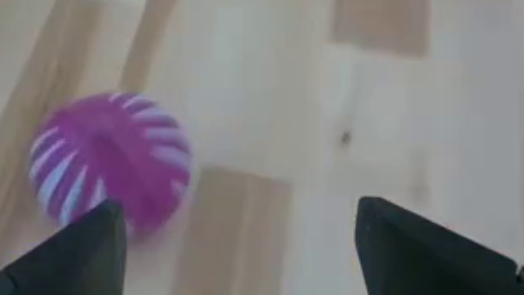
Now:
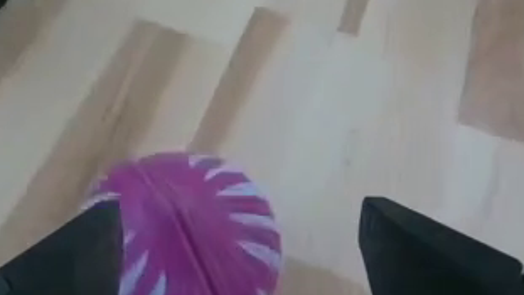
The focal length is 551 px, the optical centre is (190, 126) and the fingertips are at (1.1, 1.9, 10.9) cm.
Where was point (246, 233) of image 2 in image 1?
[161, 142]
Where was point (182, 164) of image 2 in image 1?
[108, 100]
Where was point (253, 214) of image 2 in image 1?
[168, 131]
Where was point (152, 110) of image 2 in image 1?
[83, 66]
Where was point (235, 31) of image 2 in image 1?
out of view
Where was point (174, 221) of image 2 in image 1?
[106, 141]
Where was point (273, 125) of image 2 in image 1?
[183, 63]
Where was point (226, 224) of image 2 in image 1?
[145, 138]
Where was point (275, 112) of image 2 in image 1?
[183, 53]
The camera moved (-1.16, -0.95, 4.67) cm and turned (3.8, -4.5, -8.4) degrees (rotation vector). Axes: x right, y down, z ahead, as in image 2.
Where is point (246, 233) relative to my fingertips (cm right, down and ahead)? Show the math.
Match in image 1: (161, 142)
Lens distortion: small
Without the rotation = (161, 142) rotated by (-3.8, 4.5, 8.4) degrees = (199, 177)
Disparity in y = 177 - 233 = -56 px
Pixels from centre = 177 - 126 = 51 px
Depth = (focal length · move down - pixels from centre · move ahead) / disparity = (551 · (-0.95) - 51 · 4.67) / (-56) = (-523.45 - 238.17) / (-56) = -761.62 / (-56) = 13.6 cm
Right of the camera = (x - centre x) · depth / focal length = (246 - 190) · 13.6 / 551 = 1.4 cm
Down from the camera = (y - centre y) · depth / focal length = (233 - 126) · 13.6 / 551 = 2.6 cm
From the fingertips = (right, down, depth) - fingertips = (1.4, 2.6, 13.6) - (1.1, 1.9, 10.9) = (0.3, 0.7, 2.7) cm
Between the fingers? no
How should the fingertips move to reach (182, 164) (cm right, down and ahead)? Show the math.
Match in image 1: (108, 100)
Lens distortion: small
Without the rotation = (108, 100) rotated by (-3.8, 4.5, 8.4) degrees = (154, 128)
Disparity in y = 128 - 164 = -36 px
Pixels from centre = 128 - 126 = 2 px
Depth = (focal length · move down - pixels from centre · move ahead) / disparity = (551 · (-0.95) - 2 · 4.67) / (-36) = (-523.45 - 9.34) / (-36) = -532.79 / (-36) = 14.8 cm
Right of the camera = (x - centre x) · depth / focal length = (182 - 190) · 14.8 / 551 = -0.2 cm
Down from the camera = (y - centre y) · depth / focal length = (164 - 126) · 14.8 / 551 = 1.0 cm
From the fingertips = (right, down, depth) - fingertips = (-0.2, 1.0, 14.8) - (1.1, 1.9, 10.9) = (-1.3, -0.9, 3.9) cm
Between the fingers? no
